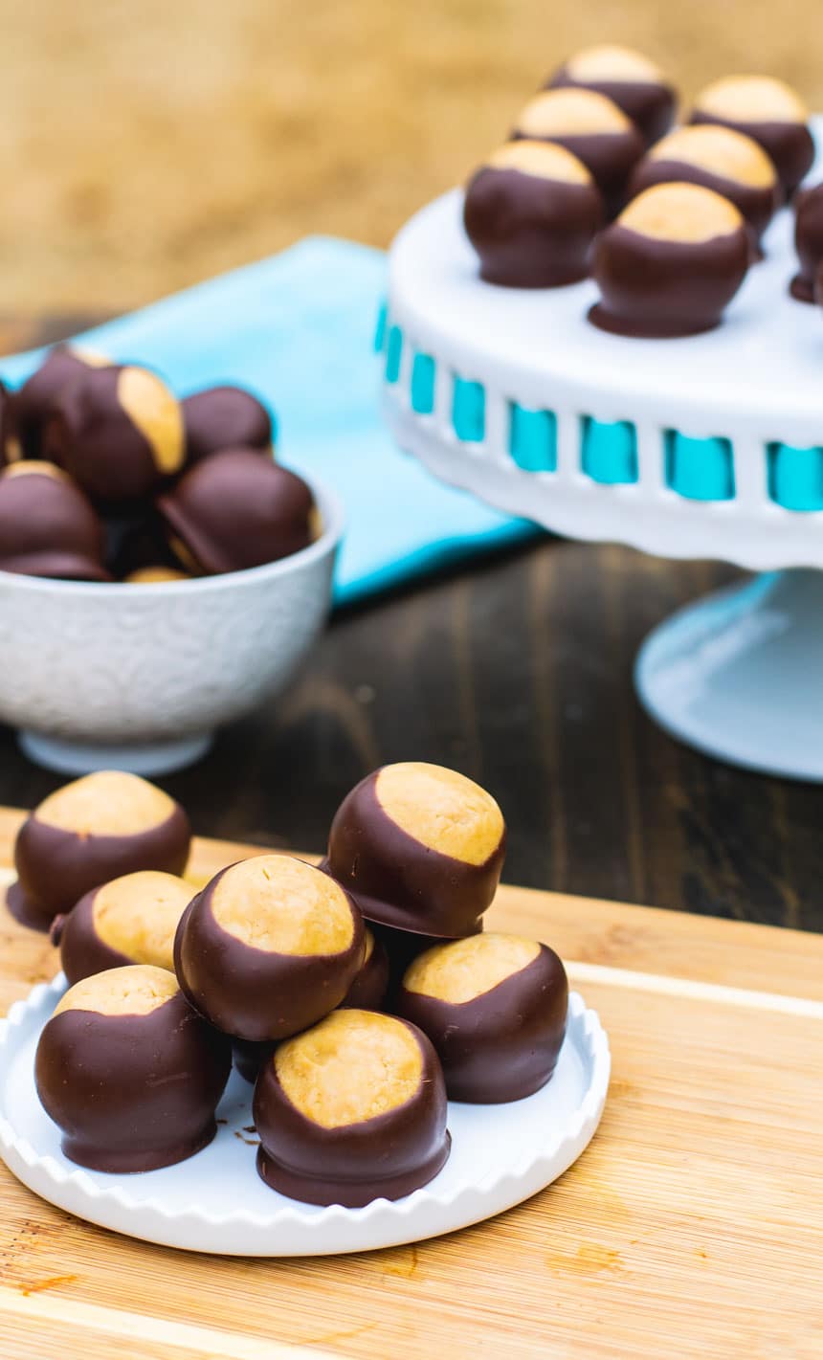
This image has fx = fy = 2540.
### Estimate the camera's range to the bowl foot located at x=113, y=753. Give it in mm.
~592mm

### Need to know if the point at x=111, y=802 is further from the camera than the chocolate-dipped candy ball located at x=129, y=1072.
yes

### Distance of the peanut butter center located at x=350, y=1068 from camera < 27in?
yes

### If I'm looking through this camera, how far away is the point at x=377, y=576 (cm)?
~69.2cm

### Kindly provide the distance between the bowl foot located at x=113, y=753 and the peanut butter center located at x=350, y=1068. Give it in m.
~0.214m

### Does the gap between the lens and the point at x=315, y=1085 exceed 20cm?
yes

